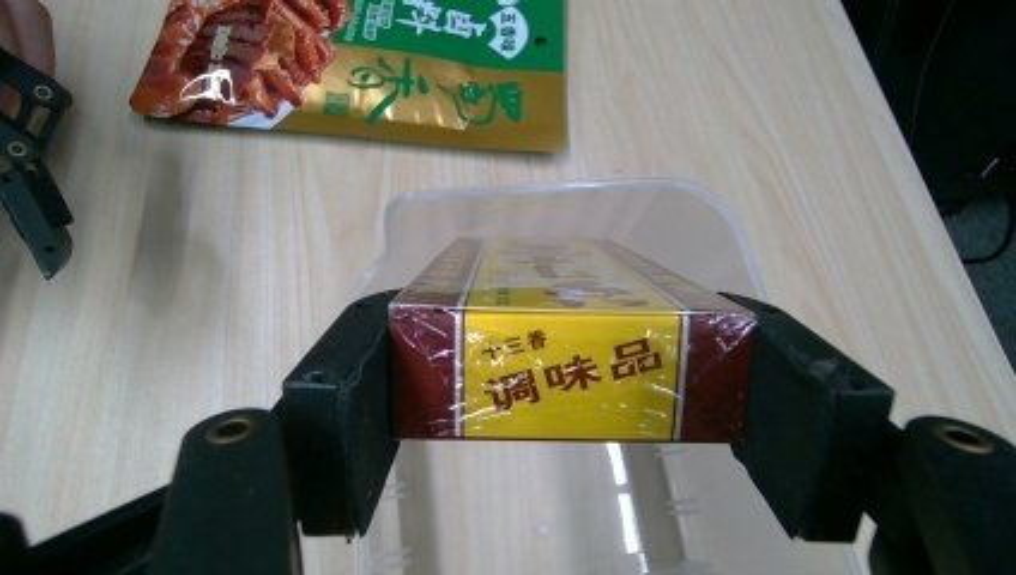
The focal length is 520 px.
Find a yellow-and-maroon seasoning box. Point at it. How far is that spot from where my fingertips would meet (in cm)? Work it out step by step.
Where the fingertips would meet: pixel (548, 318), depth ≈ 11.2 cm
Yellow-and-maroon seasoning box: pixel (561, 341), depth ≈ 8.1 cm
Forward = object depth − fingertip depth = 8.1 − 11.2 = -3.1 cm
Right of the fingertips ≈ 0.0 cm
Down from the fingertips ≈ 0.2 cm
Total distance = √(forward² + right² + down²) = √((-3.1)² + 0.0² + 0.2²) = 3.1 cm
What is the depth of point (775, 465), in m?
0.08
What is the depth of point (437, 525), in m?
0.22
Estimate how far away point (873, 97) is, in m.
0.36
